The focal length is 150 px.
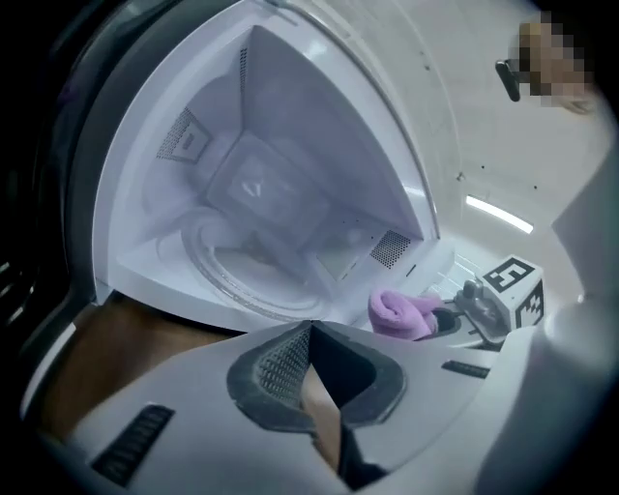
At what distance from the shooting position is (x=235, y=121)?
0.560 feet

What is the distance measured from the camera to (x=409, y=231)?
7.80 inches

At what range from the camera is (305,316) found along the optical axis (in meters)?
0.174

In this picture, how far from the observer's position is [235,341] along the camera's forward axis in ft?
0.226

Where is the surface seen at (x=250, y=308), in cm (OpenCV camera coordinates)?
(-5.5, 5.6, 12.6)

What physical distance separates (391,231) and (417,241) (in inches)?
1.93

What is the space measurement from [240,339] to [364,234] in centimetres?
25.8

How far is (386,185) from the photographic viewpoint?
0.476 ft

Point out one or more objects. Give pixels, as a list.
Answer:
- round glass turntable plate [230, 275]

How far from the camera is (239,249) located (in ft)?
0.665

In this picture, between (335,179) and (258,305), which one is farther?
(335,179)

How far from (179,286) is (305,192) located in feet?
1.063

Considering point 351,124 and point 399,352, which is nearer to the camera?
point 399,352

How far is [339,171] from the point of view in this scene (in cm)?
22.8

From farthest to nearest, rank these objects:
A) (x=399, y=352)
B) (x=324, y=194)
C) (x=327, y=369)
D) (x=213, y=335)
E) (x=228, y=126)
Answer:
(x=324, y=194) > (x=228, y=126) > (x=213, y=335) > (x=327, y=369) > (x=399, y=352)

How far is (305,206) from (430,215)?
279 mm

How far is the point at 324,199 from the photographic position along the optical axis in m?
0.365

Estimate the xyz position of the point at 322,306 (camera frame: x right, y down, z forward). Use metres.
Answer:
(0.020, 0.090, 0.219)
